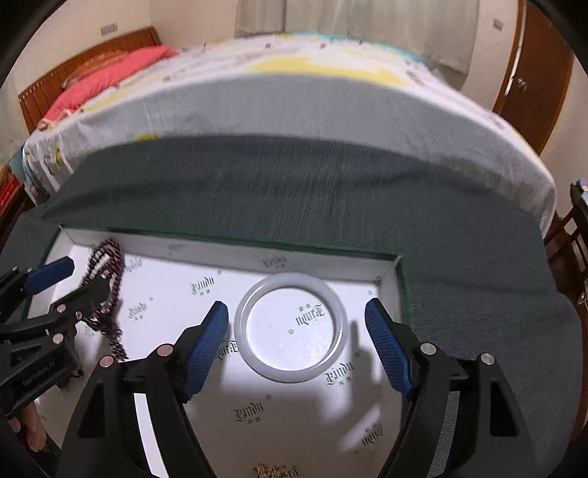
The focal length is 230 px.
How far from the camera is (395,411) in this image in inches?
3.67

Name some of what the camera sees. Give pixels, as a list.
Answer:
- necklace [114,264]
- white bangle [290,327]

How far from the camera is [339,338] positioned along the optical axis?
13.3cm

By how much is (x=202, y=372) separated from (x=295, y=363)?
72 millimetres

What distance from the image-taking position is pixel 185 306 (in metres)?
0.142

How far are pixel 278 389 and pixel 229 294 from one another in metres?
0.071

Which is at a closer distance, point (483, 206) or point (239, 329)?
point (239, 329)

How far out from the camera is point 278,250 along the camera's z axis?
0.452ft

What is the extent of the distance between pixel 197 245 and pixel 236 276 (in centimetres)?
3.5

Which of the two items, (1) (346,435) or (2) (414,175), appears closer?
(1) (346,435)

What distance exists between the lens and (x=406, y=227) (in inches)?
7.77

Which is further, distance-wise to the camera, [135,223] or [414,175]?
[414,175]

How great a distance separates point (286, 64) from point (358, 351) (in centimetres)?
42.2

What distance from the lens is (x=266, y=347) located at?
0.130 m

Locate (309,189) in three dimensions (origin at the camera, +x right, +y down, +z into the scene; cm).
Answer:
(1.3, -5.8, 22.5)

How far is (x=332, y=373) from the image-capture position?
0.121 metres

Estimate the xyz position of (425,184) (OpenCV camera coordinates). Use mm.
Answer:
(161, -78, 241)

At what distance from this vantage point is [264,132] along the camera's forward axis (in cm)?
29.7
